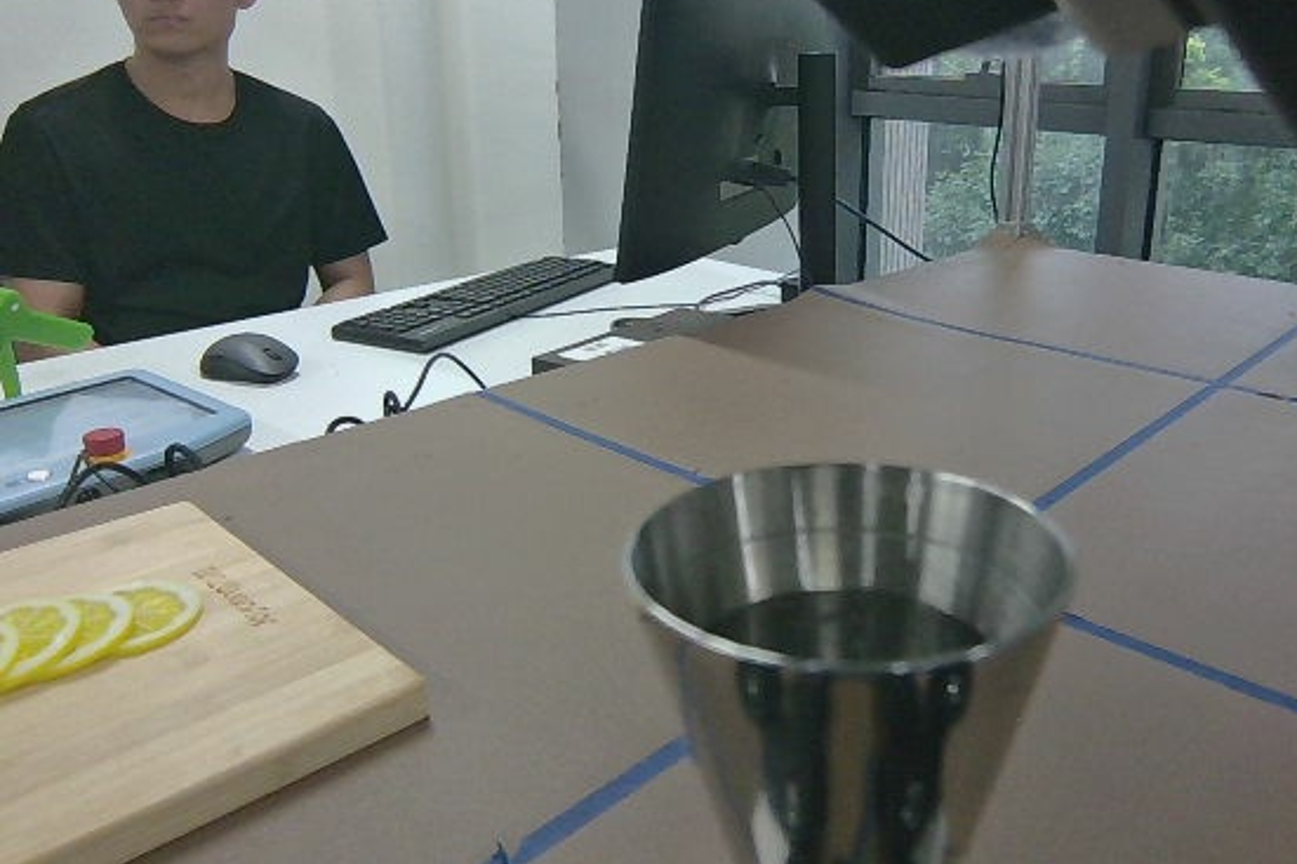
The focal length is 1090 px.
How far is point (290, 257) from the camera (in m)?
1.652
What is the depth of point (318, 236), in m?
1.689
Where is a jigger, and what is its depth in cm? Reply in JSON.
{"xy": [850, 617], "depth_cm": 15.7}
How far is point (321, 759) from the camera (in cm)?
39.9
